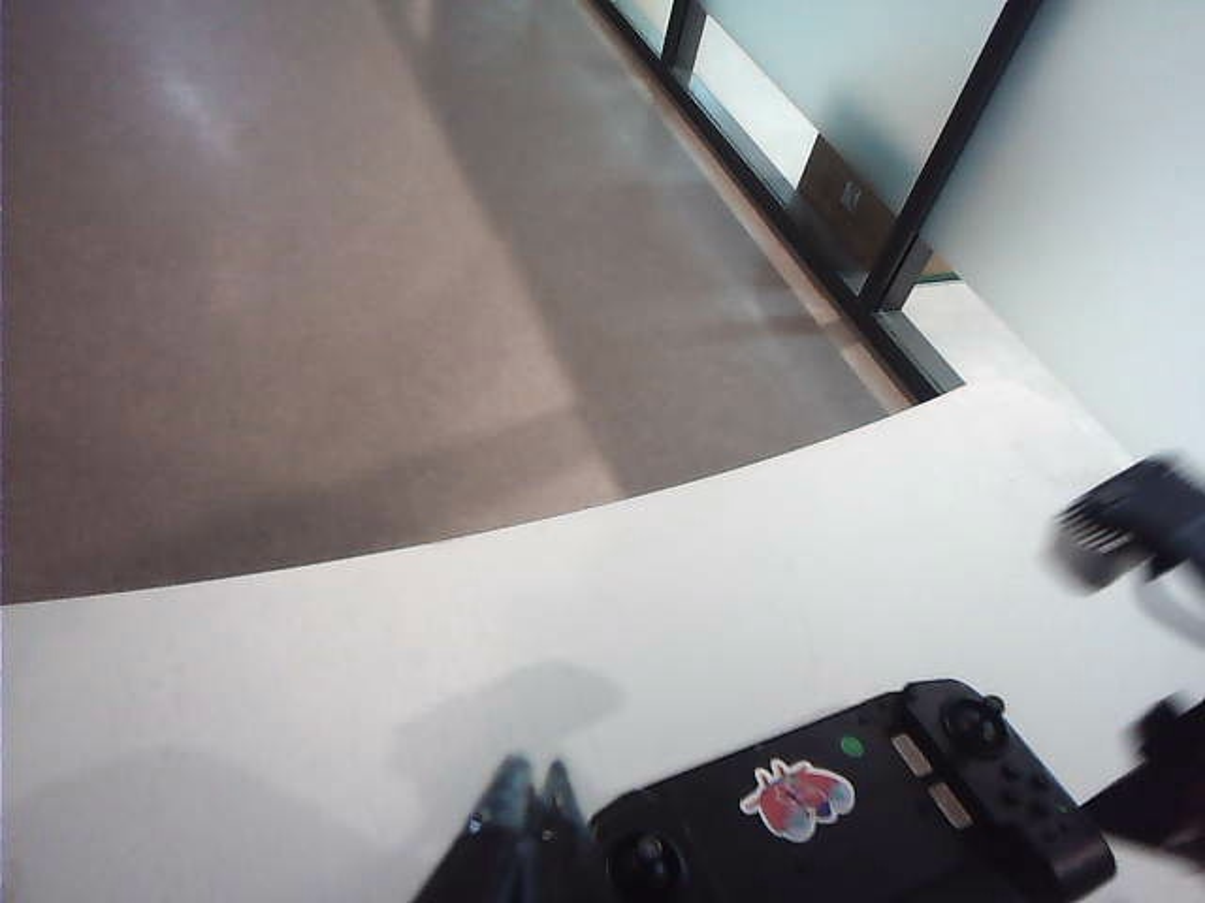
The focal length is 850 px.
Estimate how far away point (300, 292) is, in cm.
165.6
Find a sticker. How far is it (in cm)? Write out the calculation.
Pixel: (797, 798)
Endpoints: (757, 780), (836, 819)
Span in the image = √((836 − 757)² + (819 − 780)²) = 88 px
Real span ≈ 3.6 cm
Distance from the camera = focal length × real span / span in the image = 850 × 3.6 / 88 = 34.8 cm
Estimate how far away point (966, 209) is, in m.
1.66
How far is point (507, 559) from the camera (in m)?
0.45
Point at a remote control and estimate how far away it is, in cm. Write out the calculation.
Pixel: (906, 798)
Endpoints: (637, 791), (1064, 791)
Span in the image = 1064 − 637 = 427 px
Real span ≈ 18.7 cm
Distance from the camera = focal length × real span / span in the image = 850 × 18.7 / 427 = 37.2 cm
